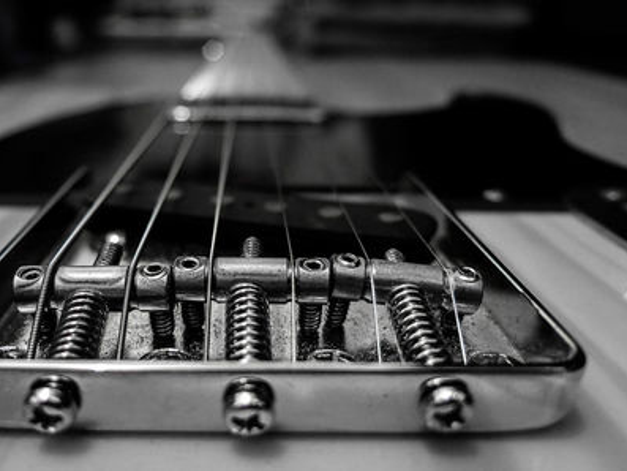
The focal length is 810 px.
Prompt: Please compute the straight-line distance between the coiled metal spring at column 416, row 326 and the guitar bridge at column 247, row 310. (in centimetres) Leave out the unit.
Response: 2.1

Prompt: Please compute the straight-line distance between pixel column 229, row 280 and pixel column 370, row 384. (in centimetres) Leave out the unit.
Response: 2.4

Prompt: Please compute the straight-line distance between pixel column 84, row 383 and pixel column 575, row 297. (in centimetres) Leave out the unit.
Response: 8.1

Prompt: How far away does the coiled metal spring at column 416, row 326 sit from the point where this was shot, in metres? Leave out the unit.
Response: 0.098

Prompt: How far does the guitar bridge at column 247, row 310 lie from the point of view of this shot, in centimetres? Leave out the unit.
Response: 10.0

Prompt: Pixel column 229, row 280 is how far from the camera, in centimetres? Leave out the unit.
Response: 10.6

